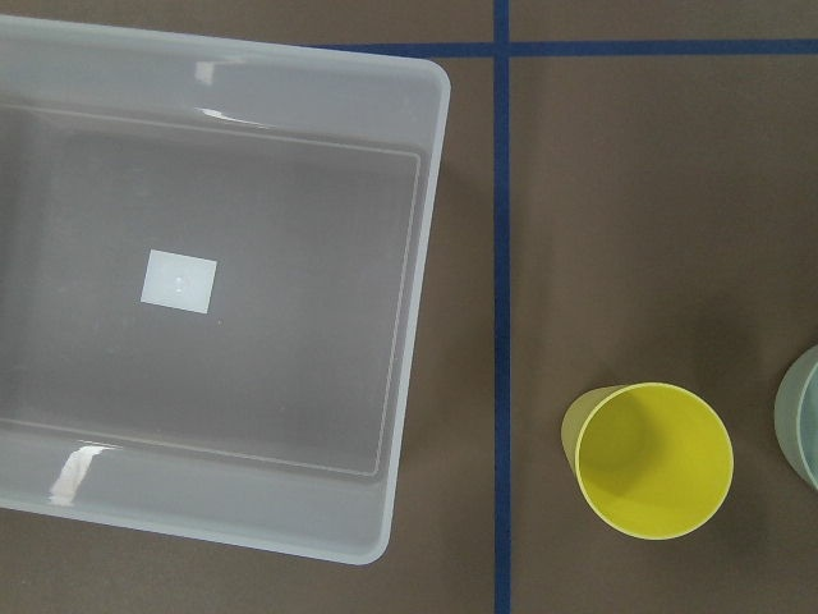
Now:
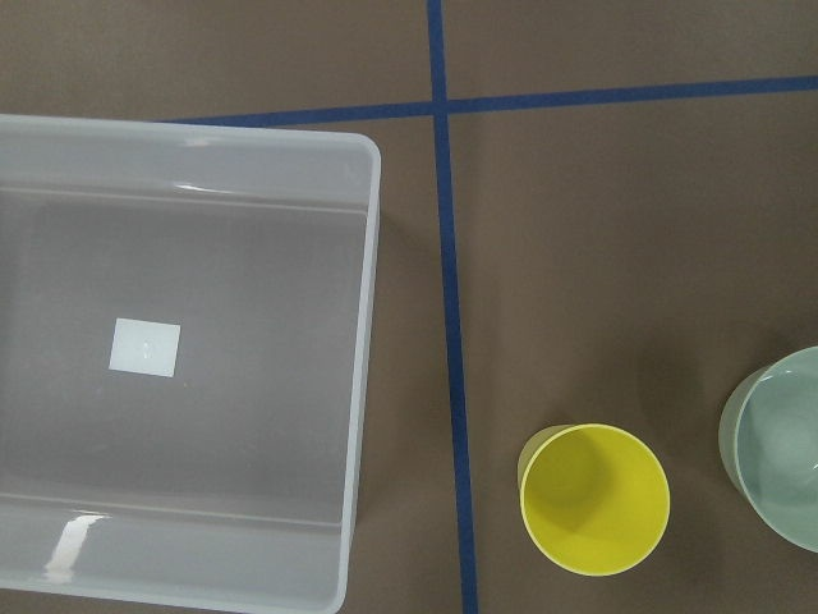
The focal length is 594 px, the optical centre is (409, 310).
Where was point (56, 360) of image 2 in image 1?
[86, 290]
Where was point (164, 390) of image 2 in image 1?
[196, 327]
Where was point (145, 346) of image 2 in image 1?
[179, 280]
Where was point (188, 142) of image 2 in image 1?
[244, 58]
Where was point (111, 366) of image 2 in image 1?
[143, 299]
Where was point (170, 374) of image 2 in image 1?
[204, 310]
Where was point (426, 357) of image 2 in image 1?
[472, 309]
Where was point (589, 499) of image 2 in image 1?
[635, 466]
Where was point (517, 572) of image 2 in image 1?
[554, 537]
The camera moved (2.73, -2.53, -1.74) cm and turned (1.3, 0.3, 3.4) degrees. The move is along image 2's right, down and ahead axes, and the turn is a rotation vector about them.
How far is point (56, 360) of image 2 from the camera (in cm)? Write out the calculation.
In image 1: (86, 290)
Lens distortion: small
Without the rotation = (86, 290) rotated by (-1.3, -0.3, -3.4) degrees = (82, 323)
Disparity in y = 323 - 360 = -37 px
Pixels from centre = 323 - 310 = 13 px
Depth = (focal length * move down - pixels from centre * move ahead) / disparity = (594 * (-2.53) - 13 * (-1.74)) / (-37) = (-1502.82 - (-22.62)) / (-37) = -1480.2 / (-37) = 40.0 cm
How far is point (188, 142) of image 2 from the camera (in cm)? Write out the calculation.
In image 1: (244, 58)
Lens distortion: small
Without the rotation = (244, 58) rotated by (-1.3, -0.3, -3.4) degrees = (228, 84)
Disparity in y = 84 - 142 = -58 px
Pixels from centre = 84 - 310 = -226 px
Depth = (focal length * move down - pixels from centre * move ahead) / disparity = (594 * (-2.53) - (-226) * (-1.74)) / (-58) = (-1502.82 - 393.24) / (-58) = -1896.06 / (-58) = 32.7 cm
